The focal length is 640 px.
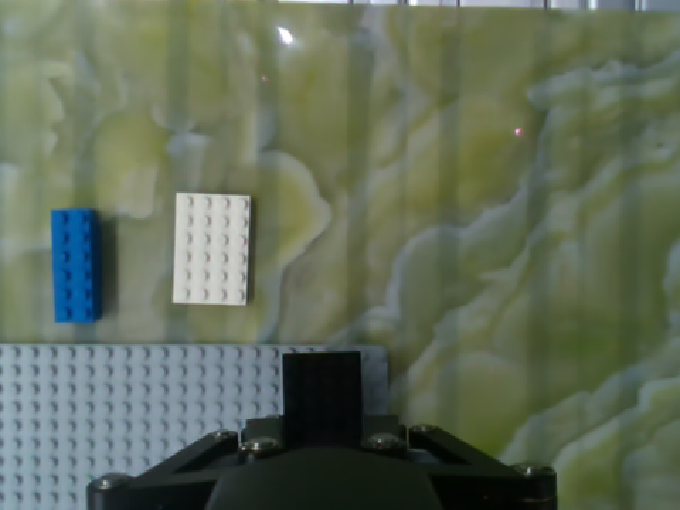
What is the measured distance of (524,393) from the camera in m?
0.28

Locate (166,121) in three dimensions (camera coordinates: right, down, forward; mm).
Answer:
(-76, -58, 278)

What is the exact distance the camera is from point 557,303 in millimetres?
284

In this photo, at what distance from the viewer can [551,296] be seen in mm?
284

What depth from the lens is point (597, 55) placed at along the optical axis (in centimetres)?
28.0

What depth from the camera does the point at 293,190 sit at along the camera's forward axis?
11.03 inches

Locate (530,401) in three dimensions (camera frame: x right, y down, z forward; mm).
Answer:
(84, 65, 285)

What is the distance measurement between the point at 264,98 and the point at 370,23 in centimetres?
5.7

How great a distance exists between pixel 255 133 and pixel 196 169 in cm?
3.0

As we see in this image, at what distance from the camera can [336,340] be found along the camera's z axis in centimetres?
28.2

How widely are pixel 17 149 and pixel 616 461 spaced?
29.6cm

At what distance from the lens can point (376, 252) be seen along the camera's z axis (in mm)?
282

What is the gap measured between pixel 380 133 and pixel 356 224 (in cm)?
4.1

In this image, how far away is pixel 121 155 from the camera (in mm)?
278

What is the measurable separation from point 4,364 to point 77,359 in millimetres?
31

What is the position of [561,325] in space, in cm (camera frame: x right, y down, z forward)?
(9.8, 3.1, 28.4)

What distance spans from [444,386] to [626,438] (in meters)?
0.08

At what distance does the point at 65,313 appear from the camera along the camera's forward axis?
0.27 metres
